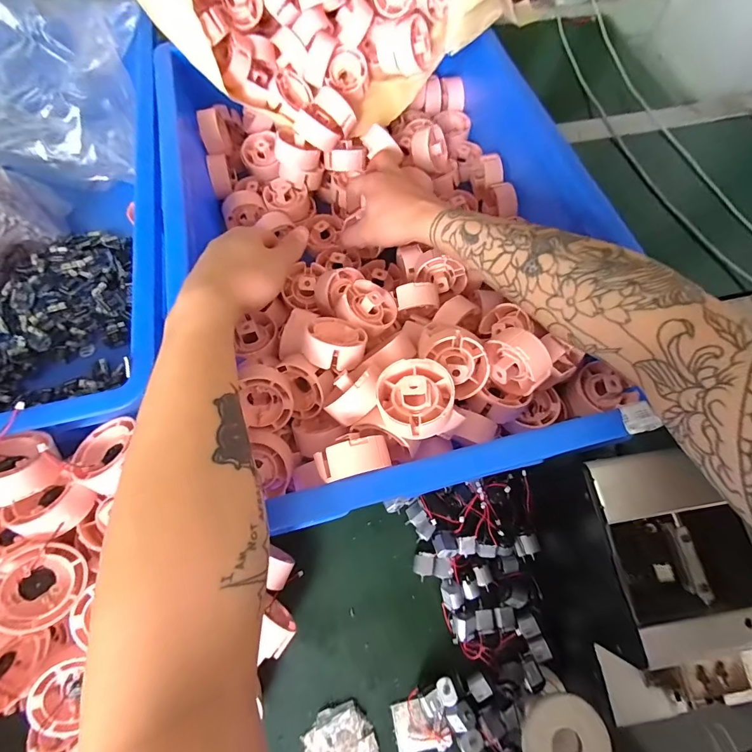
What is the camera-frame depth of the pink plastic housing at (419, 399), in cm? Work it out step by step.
Edges: (376, 399), (455, 399)
Actual span parallel to the image plane ≈ 5.5 cm
Span in the image = 455 - 376 = 79 px
Focal length ≈ 390 px
Distance from the camera = focal length · actual span / span in the image = 390 · 5.5 / 79 = 27.2 cm
